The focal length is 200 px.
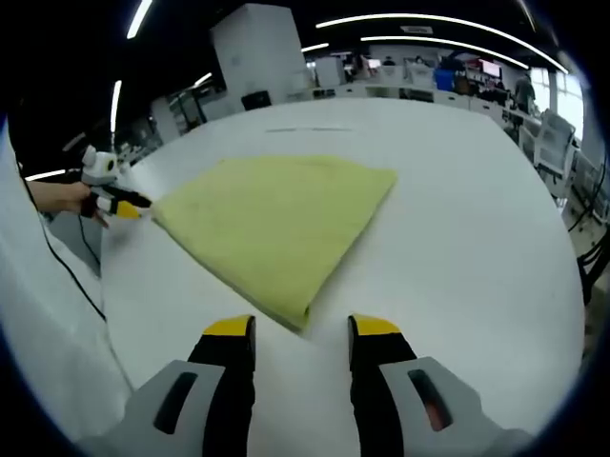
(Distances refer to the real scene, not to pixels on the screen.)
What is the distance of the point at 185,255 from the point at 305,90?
2.772m

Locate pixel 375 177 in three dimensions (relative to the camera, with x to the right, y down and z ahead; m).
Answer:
(0.090, -0.064, 0.232)

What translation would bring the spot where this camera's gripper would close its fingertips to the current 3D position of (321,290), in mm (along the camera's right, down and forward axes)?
(3, -11, 15)

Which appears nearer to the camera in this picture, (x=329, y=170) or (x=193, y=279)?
(x=193, y=279)

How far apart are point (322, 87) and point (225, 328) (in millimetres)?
2748

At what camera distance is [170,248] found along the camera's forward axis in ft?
0.730

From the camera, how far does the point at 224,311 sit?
143 mm

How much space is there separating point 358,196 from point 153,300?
247mm

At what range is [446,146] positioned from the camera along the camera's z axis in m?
0.285

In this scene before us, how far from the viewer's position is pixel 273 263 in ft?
0.560

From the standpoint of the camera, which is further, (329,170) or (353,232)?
(329,170)

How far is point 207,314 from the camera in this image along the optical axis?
0.467ft

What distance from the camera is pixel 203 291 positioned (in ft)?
0.531

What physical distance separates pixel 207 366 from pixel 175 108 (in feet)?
23.381

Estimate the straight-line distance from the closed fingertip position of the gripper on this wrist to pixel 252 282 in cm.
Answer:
6.2

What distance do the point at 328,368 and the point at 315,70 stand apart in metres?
2.918

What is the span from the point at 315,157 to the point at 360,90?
2.211 meters

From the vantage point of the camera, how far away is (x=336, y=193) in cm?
21.9

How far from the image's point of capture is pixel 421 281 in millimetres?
126

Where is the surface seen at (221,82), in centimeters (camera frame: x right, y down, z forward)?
(-144.6, -265.2, 271.2)

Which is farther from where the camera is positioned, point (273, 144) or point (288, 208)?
point (273, 144)

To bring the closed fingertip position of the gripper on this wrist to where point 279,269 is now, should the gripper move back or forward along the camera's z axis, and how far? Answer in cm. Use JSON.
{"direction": "forward", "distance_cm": 3.6}

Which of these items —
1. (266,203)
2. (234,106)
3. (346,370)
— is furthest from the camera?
(234,106)

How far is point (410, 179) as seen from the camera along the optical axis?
22.4cm

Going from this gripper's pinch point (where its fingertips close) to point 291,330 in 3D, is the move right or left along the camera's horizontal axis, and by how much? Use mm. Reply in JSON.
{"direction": "left", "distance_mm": 19}

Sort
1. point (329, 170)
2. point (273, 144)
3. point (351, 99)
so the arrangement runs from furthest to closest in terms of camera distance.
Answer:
point (351, 99)
point (273, 144)
point (329, 170)

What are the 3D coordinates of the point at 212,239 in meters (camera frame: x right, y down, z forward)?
(-0.102, 0.011, 0.214)
